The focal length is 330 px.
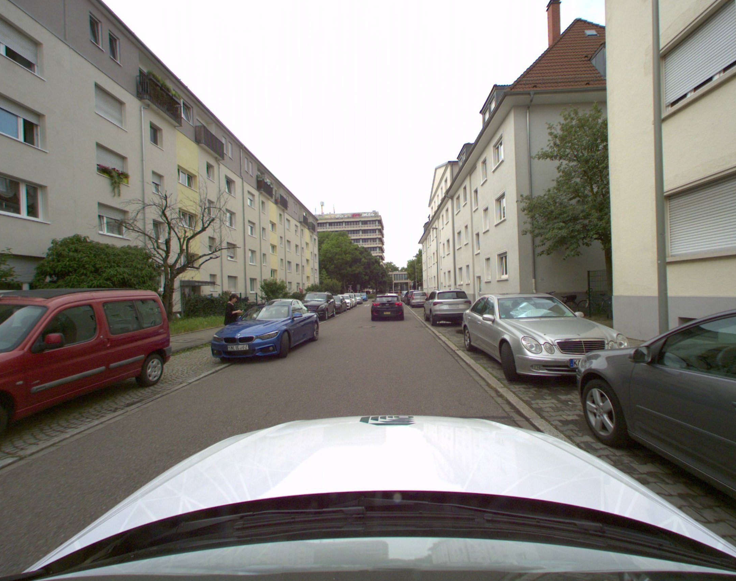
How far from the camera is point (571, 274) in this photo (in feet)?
49.4

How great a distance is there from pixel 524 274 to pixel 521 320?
35.5ft

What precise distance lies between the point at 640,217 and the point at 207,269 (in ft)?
81.3

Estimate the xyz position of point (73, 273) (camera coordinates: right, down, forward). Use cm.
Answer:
(-1106, -62, 1295)

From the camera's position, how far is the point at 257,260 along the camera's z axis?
33691mm

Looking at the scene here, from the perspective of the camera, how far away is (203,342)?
11023mm

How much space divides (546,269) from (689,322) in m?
14.2

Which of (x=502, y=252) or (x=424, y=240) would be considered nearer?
(x=502, y=252)

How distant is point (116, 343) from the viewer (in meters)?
5.40

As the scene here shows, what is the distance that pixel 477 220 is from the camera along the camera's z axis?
74.5ft

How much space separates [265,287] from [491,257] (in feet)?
61.8

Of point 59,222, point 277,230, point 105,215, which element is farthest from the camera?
point 277,230

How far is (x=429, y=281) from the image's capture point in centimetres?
5084

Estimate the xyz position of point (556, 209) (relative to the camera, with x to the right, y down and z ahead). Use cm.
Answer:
(716, -300, 1213)

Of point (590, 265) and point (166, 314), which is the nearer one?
point (166, 314)

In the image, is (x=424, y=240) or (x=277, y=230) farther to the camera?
(x=424, y=240)

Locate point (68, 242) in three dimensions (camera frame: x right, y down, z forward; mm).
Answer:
(-11003, -1734, 12687)

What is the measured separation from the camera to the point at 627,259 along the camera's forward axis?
8188mm

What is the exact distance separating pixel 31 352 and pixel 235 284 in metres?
26.0

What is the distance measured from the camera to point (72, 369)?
4659 millimetres

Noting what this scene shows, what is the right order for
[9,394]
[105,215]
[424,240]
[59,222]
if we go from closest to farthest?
1. [9,394]
2. [59,222]
3. [105,215]
4. [424,240]

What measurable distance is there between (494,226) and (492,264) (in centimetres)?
217

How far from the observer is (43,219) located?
13.4m
